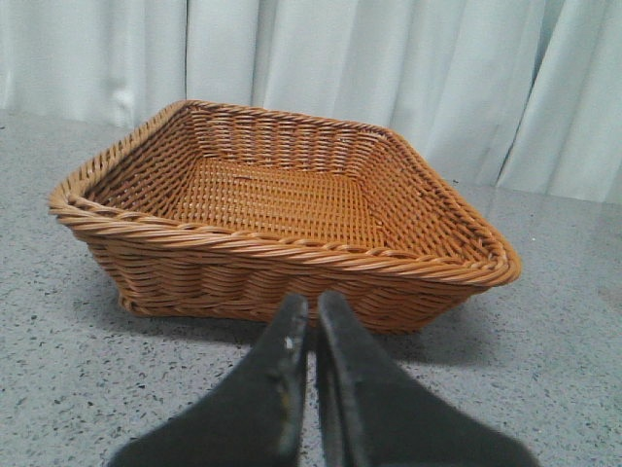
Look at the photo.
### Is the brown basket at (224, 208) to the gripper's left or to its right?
That's left.

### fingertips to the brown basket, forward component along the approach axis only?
Looks like 263 millimetres.

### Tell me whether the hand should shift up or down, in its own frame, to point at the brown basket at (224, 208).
It's down in the gripper's frame.

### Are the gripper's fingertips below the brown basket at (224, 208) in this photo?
Yes.

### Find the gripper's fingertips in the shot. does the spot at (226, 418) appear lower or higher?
In the shot, the spot at (226, 418) appears lower than the gripper's fingertips.

